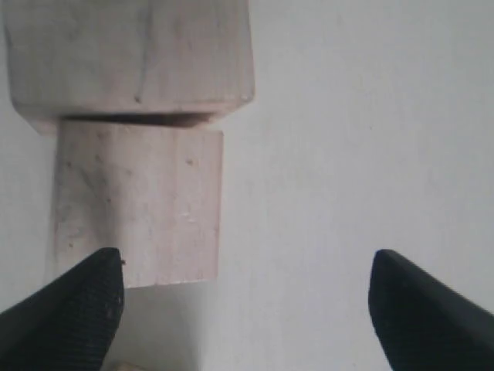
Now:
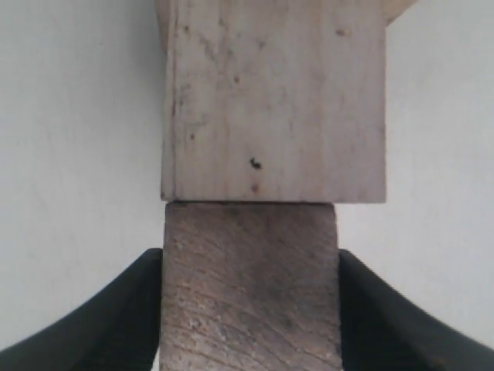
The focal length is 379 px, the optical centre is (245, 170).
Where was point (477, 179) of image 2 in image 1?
[308, 189]
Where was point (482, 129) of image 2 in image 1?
[307, 152]
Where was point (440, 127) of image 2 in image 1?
[278, 157]
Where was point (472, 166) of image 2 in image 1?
[303, 181]
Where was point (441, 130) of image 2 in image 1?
[278, 158]
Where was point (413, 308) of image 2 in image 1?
on the gripper
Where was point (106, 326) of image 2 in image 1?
on the gripper
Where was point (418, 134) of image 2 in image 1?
[263, 164]
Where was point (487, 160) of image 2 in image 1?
[313, 174]
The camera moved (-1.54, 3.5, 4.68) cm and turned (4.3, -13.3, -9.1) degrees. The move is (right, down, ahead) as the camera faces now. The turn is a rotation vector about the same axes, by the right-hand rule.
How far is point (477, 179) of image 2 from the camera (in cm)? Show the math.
Same point in image 1: (308, 189)
Lens distortion: small
Without the rotation = (308, 189) rotated by (-4.3, 13.3, 9.1) degrees = (398, 238)
Shift in x = 398 - 477 = -79 px
Pixels from centre = 398 - 245 = 153 px
Depth = (focal length * move right - pixels from centre * move ahead) / shift = (379 * (-1.54) - 153 * 4.68) / (-79) = (-583.66 - 716.04) / (-79) = -1299.7 / (-79) = 16.5 cm
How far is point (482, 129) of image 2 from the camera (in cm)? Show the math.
Same point in image 1: (307, 152)
Lens distortion: small
Without the rotation = (307, 152) rotated by (-4.3, 13.3, 9.1) degrees = (402, 198)
Shift in x = 402 - 482 = -80 px
Pixels from centre = 402 - 245 = 157 px
Depth = (focal length * move right - pixels from centre * move ahead) / shift = (379 * (-1.54) - 157 * 4.68) / (-80) = (-583.66 - 734.76) / (-80) = -1318.42 / (-80) = 16.5 cm
